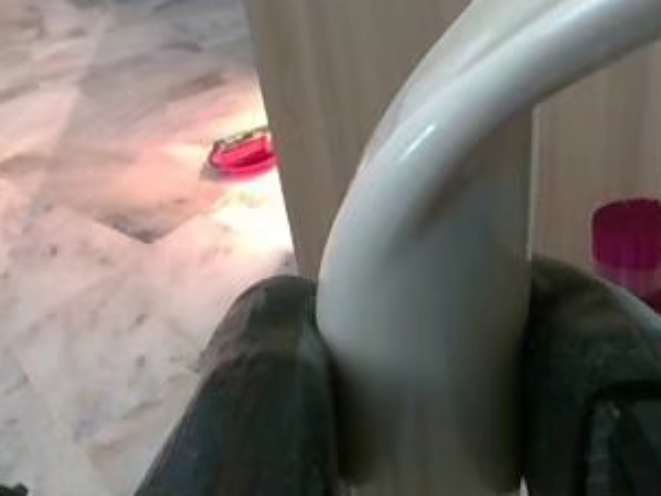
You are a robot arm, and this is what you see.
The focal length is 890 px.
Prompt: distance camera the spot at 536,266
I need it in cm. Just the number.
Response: 9.3

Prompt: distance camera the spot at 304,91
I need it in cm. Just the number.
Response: 94.3

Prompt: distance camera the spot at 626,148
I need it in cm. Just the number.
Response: 98.5

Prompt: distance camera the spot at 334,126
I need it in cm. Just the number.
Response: 96.3

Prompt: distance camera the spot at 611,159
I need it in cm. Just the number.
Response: 99.1

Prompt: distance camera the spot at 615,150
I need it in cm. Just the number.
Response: 98.6

